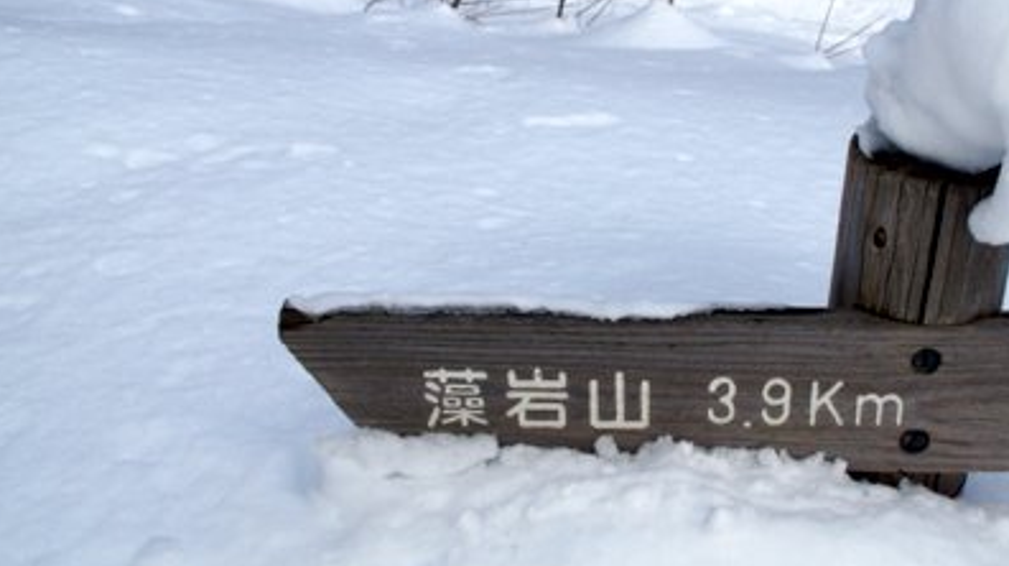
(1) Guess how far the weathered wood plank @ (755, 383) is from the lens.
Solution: 1107 mm
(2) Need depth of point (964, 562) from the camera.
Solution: 1090 mm
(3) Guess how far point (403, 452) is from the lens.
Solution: 1158 mm
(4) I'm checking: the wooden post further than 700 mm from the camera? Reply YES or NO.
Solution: YES
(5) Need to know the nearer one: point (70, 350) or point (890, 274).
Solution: Point (890, 274)
